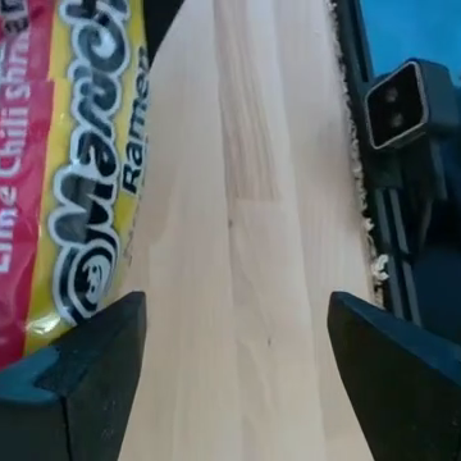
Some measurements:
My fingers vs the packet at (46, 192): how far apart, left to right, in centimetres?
4.2 cm to the left
